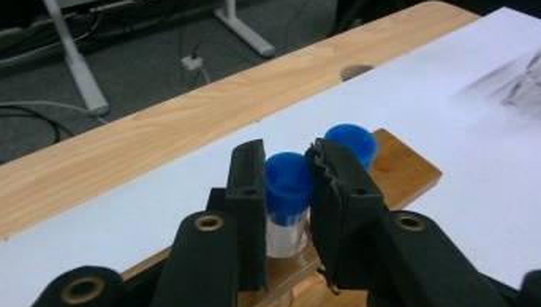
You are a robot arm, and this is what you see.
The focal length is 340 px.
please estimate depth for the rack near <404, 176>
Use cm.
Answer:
Depth: 14.7 centimeters.
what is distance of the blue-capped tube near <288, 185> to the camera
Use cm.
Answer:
It's about 8.7 centimeters away.
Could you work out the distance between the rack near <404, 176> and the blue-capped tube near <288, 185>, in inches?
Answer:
Around 3.1 inches, point to point.
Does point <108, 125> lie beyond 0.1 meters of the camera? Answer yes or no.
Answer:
Yes
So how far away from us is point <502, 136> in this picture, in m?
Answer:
Around 0.293 meters.
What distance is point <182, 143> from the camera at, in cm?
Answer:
About 30.4 centimeters.
